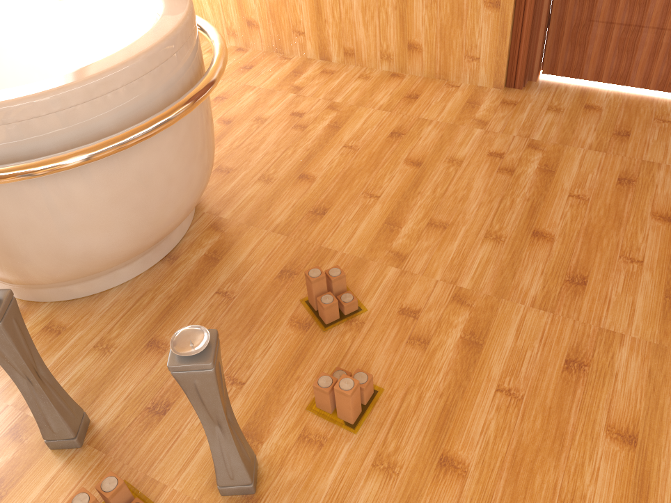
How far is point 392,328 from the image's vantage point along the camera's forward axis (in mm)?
1662

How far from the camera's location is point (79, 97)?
135 cm

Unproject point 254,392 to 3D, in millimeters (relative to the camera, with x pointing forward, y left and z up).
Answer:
(1542, 202, -350)

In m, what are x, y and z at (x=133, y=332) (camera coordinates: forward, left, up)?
(1.72, 0.56, -0.23)

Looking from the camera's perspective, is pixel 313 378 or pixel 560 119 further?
pixel 560 119

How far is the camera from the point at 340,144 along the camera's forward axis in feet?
7.72

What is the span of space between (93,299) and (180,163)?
0.51 m

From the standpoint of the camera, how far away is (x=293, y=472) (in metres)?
1.38

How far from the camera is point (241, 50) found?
10.0 ft

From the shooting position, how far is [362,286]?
1785mm

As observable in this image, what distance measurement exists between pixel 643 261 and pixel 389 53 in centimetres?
146

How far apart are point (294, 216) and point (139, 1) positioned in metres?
0.80

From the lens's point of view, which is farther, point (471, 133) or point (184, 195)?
point (471, 133)

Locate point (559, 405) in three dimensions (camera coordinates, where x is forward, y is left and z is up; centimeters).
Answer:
(145, -53, -36)

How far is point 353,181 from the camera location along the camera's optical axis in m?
2.17

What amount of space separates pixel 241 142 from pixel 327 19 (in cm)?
77

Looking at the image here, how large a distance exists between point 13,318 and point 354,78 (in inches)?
75.3

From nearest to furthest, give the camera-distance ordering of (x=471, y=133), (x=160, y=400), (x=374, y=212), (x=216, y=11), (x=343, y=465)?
(x=343, y=465) < (x=160, y=400) < (x=374, y=212) < (x=471, y=133) < (x=216, y=11)

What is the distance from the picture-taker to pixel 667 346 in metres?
1.55

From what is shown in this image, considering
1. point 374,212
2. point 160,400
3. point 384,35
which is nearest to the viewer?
point 160,400

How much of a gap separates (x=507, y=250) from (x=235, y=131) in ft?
3.97

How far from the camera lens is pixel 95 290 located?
6.02 feet

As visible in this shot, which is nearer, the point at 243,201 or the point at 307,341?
the point at 307,341
